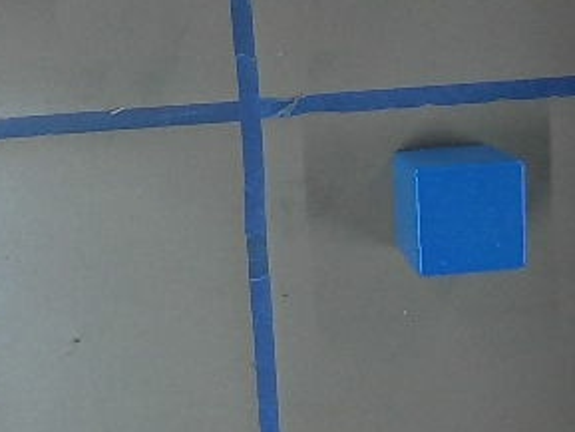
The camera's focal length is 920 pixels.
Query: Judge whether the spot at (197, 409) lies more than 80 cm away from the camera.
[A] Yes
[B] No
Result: [B] No
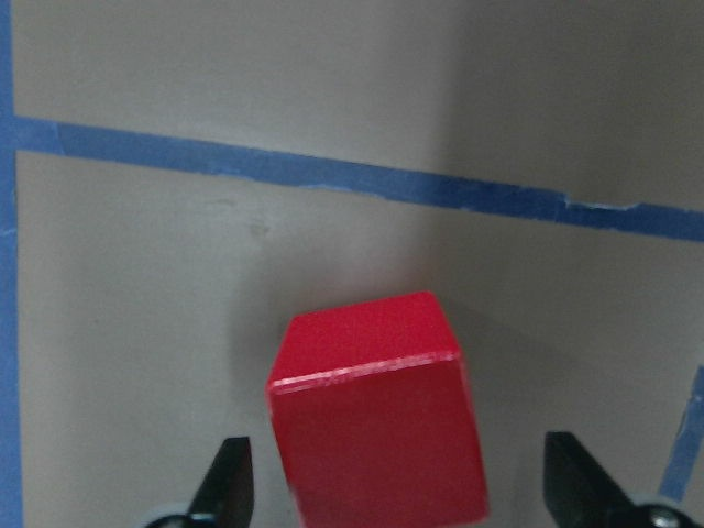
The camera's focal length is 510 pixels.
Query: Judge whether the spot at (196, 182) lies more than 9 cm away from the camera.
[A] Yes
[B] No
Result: [A] Yes
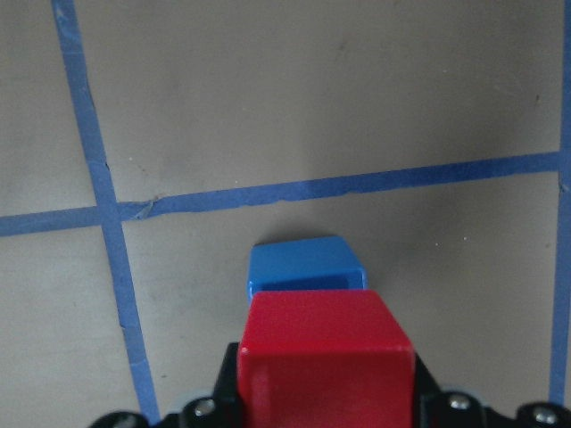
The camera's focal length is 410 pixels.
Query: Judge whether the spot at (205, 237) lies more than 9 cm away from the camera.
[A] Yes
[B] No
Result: [A] Yes
